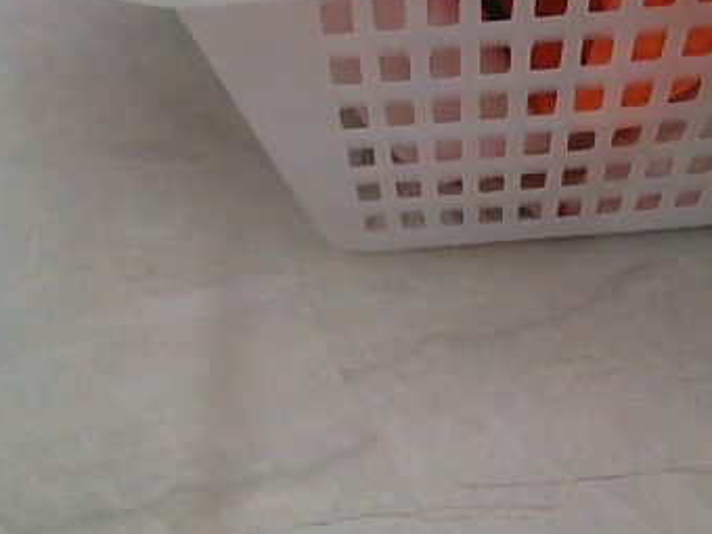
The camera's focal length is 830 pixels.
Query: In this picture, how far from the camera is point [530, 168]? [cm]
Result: 20.5 cm.
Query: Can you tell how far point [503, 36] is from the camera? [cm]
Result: 16.4 cm.
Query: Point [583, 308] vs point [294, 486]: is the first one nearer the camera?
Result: No.
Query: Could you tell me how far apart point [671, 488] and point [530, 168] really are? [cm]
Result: 8.3 cm.
